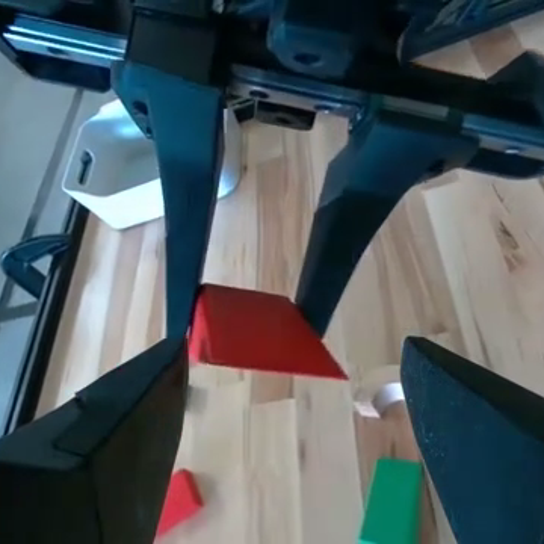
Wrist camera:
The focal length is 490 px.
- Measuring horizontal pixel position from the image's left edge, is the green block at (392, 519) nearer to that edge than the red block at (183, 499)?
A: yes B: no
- B: no
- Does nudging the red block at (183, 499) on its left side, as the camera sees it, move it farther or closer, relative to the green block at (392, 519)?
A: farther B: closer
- B: closer
